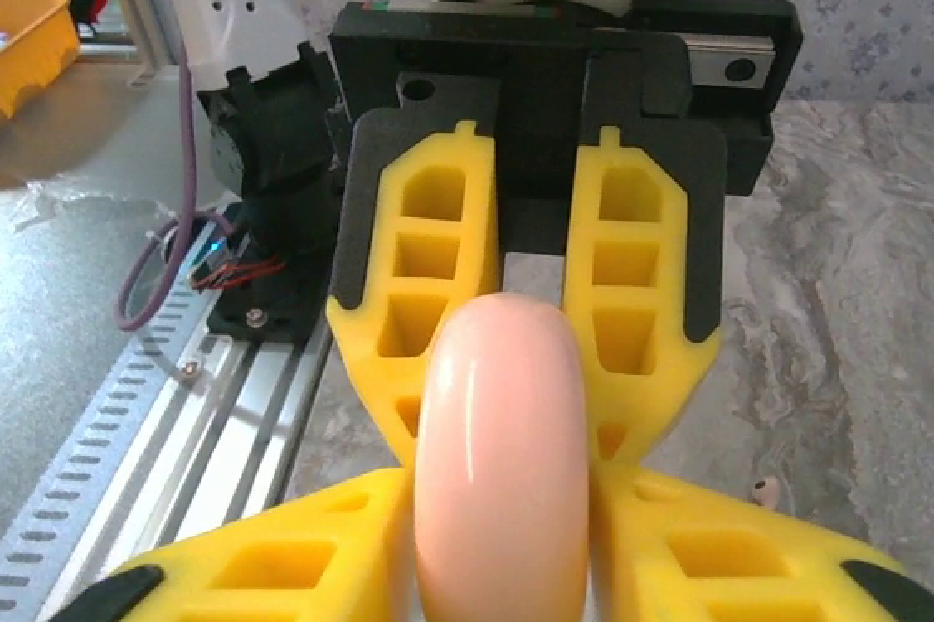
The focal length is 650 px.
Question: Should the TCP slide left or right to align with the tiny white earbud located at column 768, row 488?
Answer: Right

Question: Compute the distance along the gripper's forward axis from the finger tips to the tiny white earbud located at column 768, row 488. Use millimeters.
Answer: Around 182 mm

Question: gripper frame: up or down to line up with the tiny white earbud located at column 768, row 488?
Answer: Down

